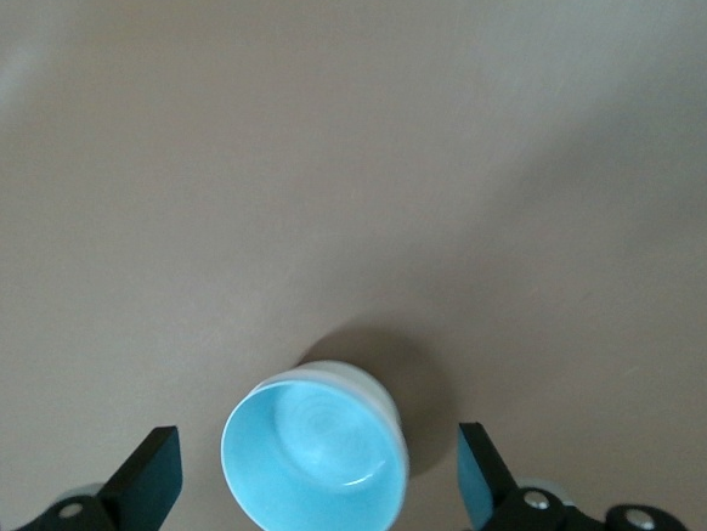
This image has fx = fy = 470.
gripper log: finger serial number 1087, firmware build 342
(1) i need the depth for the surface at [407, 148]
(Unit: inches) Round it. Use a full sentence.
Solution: From where the picture was taken, the surface at [407, 148] is about 11 inches away.
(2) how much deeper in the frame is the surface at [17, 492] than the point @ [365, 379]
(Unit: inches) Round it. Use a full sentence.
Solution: The offset in depth of the surface at [17, 492] relative to the point @ [365, 379] is 4 inches.
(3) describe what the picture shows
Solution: A white cup with a light blue inside sits between two black gripper fingers against a plain greyish-beige surface.
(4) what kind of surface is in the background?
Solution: plain, smooth greyish-beige surface
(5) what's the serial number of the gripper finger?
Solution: 1087
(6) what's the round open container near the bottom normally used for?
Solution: It looks like a cup, which is normally used for holding drinks.
